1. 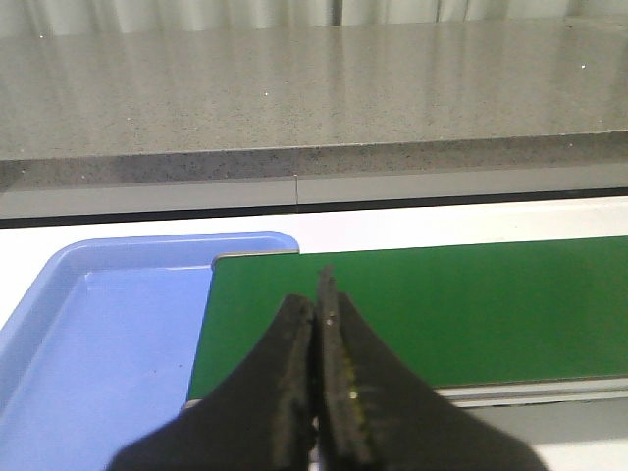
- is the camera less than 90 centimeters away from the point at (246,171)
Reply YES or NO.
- YES.
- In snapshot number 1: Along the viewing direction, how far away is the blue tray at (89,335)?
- Somewhere near 45.6 centimeters.
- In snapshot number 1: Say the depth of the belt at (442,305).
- Looks like 37.8 centimeters.
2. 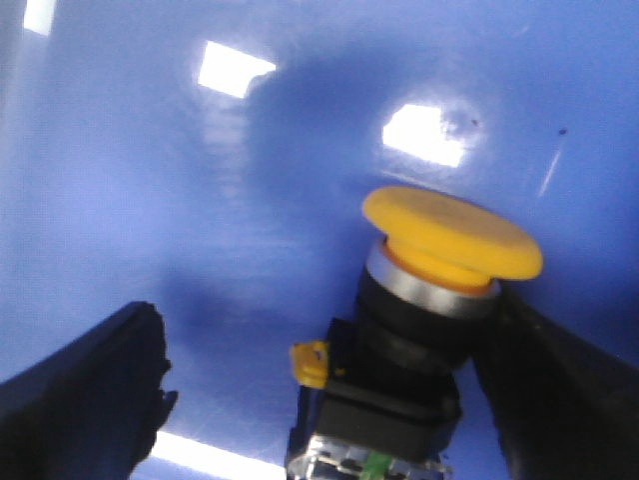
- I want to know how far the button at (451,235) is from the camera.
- It's about 9.8 centimeters away.
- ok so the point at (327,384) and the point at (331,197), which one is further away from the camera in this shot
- That's the point at (331,197).
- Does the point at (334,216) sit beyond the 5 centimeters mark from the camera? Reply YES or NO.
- YES.
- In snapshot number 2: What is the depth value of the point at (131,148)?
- Maybe 13.2 centimeters.
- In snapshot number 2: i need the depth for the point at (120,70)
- It's 12.8 centimeters away.
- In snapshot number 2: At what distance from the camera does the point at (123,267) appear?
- Maybe 13.8 centimeters.
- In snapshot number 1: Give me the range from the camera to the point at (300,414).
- Looks like 7.9 centimeters.
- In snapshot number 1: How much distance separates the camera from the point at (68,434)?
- That's 37.0 centimeters.
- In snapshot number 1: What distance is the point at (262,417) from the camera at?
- Close to 6.8 centimeters.
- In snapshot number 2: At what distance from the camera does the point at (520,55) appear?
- Depth: 12.4 centimeters.
